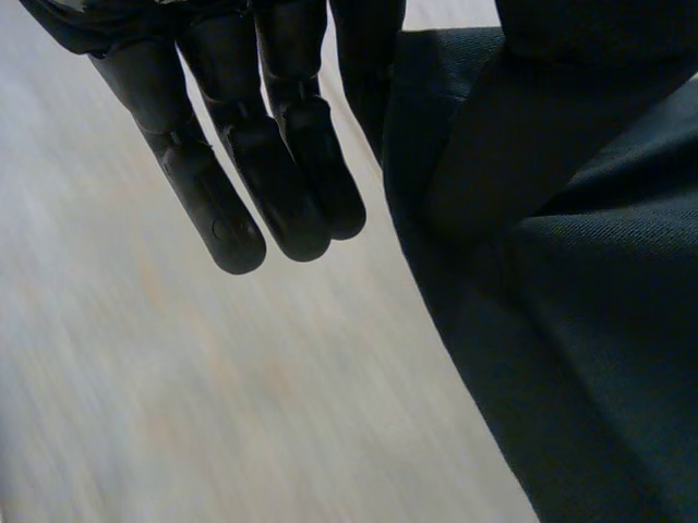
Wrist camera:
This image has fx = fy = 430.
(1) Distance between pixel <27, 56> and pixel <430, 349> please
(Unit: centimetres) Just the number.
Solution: 70.3
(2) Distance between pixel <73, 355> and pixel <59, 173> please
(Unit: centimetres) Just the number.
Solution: 24.6
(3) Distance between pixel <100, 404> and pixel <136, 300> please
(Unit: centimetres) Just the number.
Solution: 12.8
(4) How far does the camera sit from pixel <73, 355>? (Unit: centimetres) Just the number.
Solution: 51.3
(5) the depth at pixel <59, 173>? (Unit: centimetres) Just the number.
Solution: 56.9
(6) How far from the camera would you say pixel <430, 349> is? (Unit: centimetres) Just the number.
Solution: 54.6
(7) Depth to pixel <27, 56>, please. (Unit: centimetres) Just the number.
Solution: 61.4
